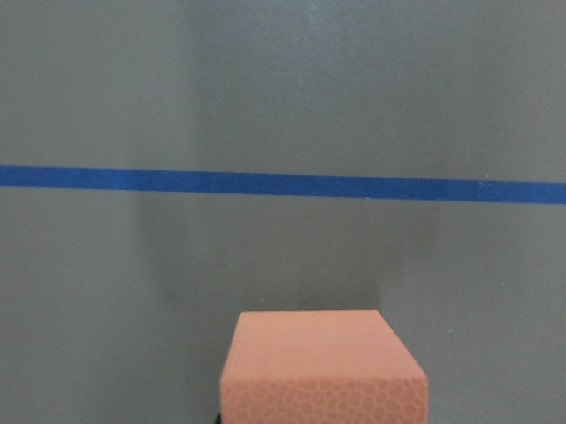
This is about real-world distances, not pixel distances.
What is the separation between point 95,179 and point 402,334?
0.542 feet

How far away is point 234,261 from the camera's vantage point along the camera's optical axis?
196mm

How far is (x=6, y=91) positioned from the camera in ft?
0.628

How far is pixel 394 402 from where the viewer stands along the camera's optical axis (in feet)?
0.385

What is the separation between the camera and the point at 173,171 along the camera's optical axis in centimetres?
19.3

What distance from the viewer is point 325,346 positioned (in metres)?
0.138

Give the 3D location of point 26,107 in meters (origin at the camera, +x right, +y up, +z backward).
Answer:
(-0.121, 0.049, -0.192)

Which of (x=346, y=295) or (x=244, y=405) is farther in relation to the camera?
(x=346, y=295)

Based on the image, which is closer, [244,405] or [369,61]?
[244,405]

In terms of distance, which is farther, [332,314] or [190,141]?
[190,141]

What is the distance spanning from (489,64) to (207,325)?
0.181 metres

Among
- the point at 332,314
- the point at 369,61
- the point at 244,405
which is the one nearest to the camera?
the point at 244,405

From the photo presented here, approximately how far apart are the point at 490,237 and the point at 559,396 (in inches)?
3.44

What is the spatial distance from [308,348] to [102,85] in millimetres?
150

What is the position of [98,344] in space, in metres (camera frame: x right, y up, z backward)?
(-0.091, -0.066, -0.201)

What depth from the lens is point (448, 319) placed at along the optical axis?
0.197m

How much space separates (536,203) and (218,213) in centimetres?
15.0

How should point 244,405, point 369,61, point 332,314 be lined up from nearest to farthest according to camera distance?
point 244,405 → point 332,314 → point 369,61

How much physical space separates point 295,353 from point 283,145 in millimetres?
97

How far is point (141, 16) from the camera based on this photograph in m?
0.187

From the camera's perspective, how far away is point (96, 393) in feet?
0.666

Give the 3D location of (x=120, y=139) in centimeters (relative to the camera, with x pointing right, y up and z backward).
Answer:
(-7.7, 3.4, -19.2)

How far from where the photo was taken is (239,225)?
195mm
